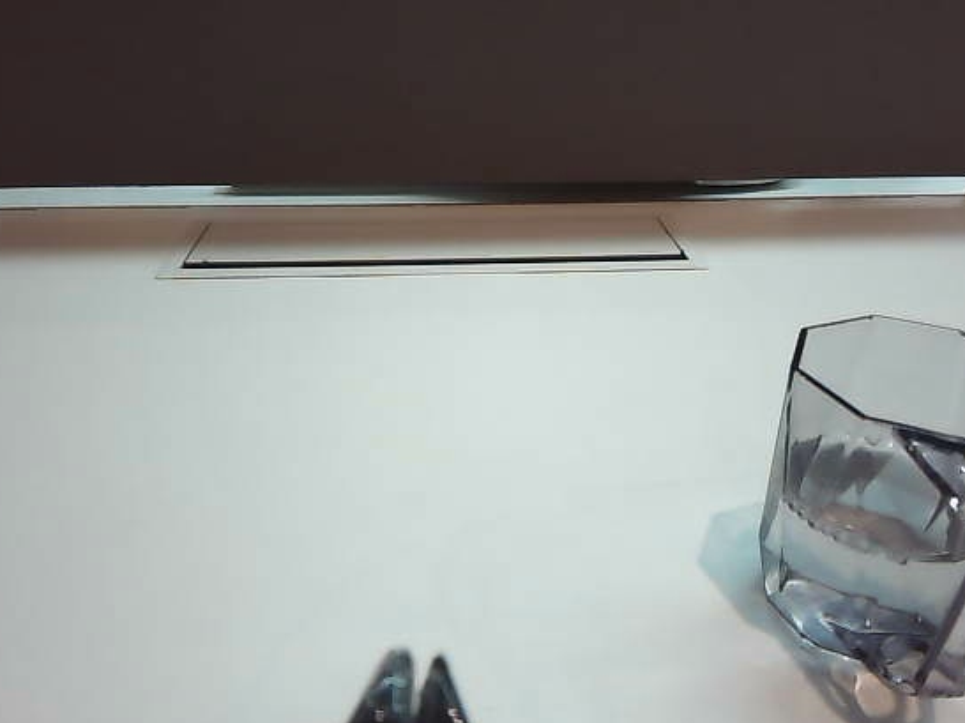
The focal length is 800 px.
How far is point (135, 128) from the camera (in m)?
0.653
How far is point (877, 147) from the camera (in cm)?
69.9
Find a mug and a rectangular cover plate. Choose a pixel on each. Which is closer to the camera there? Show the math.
Mug: pixel (905, 502), depth ≈ 23.3 cm
Rectangular cover plate: pixel (439, 241), depth ≈ 63.8 cm
Depths: 23.3 < 63.8
Closer to the camera: mug
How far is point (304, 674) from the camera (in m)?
0.281
